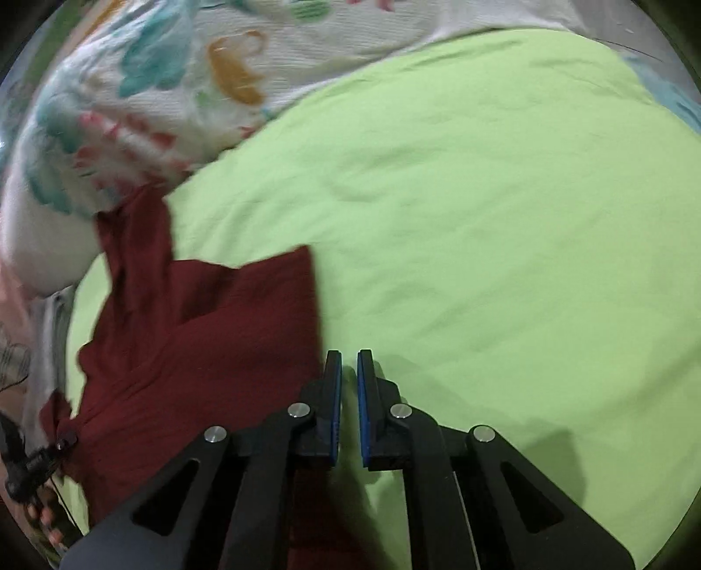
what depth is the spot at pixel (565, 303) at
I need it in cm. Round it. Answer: 9 centimetres
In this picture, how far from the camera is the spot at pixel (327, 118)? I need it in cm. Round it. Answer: 22 centimetres
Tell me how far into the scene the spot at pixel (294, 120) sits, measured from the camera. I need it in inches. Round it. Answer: 10 inches
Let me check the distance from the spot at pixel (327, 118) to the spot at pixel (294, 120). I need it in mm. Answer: 55 millimetres
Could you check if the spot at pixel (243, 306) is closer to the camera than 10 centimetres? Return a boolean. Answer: false
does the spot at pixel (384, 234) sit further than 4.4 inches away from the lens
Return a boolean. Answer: true
